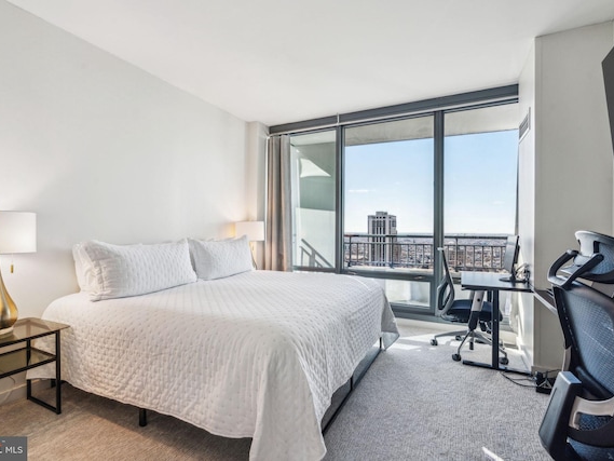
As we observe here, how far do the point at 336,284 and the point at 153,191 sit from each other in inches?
78.7

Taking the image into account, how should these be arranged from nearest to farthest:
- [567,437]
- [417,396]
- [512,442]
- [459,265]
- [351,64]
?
[567,437]
[512,442]
[417,396]
[351,64]
[459,265]

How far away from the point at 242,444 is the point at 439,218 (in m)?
3.17

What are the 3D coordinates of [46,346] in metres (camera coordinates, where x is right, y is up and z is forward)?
(-1.77, -0.78, 2.19)

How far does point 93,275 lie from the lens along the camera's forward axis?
2.27 metres

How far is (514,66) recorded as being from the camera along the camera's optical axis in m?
3.11

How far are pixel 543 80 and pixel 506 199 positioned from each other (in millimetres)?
1416

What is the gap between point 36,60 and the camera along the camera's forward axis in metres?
2.31

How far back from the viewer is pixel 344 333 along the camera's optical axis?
208cm

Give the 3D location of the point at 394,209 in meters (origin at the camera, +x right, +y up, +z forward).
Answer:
(1.12, 0.26, 4.29)

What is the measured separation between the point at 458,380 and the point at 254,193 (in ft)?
10.7

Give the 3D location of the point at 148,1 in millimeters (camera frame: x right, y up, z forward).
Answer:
(-1057, 1521, 2165)

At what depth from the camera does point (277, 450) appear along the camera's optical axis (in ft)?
4.69

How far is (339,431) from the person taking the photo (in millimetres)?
1932

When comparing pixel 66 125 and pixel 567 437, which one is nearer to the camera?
pixel 567 437

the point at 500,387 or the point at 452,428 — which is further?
the point at 500,387

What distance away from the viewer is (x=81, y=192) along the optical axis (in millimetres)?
2595

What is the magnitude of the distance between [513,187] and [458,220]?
65 centimetres

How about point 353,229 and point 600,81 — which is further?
point 353,229

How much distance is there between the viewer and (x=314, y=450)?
4.63 ft

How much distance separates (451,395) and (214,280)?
85.8 inches

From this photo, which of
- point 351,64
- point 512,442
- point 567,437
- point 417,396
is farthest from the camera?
point 351,64

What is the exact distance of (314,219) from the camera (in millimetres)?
4771
